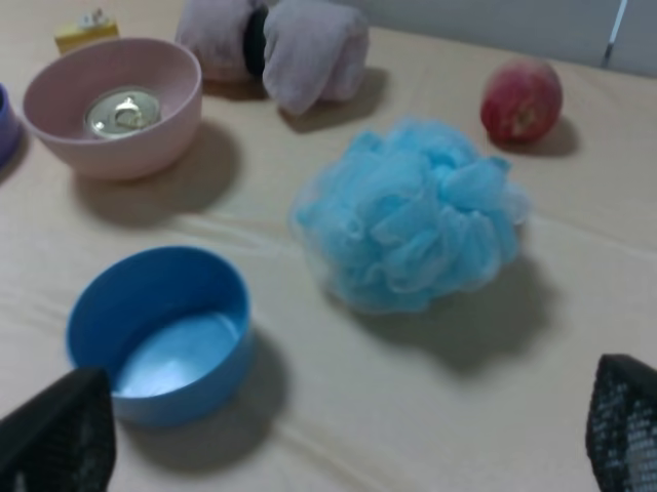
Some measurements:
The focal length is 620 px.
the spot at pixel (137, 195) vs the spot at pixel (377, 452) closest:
The spot at pixel (377, 452)
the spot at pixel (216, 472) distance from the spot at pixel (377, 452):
0.097 m
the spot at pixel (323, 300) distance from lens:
0.452 m
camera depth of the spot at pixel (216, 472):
0.374 m
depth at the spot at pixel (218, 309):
0.443 m
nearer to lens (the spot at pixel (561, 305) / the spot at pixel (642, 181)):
The spot at pixel (561, 305)
